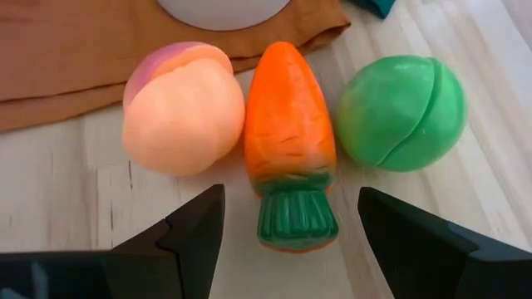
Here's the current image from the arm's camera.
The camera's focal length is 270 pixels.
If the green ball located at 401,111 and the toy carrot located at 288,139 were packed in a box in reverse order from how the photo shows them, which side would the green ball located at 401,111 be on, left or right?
left
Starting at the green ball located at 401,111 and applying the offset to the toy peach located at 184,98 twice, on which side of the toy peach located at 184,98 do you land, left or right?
left
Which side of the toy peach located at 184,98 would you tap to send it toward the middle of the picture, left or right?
left
